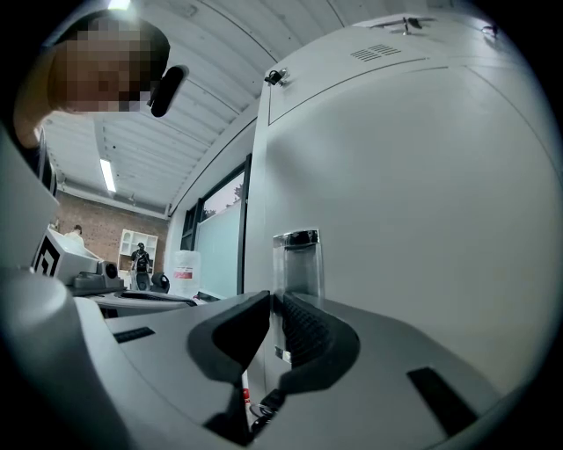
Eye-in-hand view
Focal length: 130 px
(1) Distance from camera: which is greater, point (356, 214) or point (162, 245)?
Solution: Point (162, 245).
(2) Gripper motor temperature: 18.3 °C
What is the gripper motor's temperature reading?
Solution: 18.3 °C
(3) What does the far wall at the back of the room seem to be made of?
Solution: Brick
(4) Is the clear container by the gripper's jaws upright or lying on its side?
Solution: Upright
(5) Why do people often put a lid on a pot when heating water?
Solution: A lid keeps the heat in, so the water boils sooner.
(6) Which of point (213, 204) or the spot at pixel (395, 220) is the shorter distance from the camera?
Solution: The spot at pixel (395, 220).
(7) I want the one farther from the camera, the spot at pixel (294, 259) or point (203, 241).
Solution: Point (203, 241).
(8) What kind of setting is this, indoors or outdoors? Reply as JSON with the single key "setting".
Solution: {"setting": "indoors"}
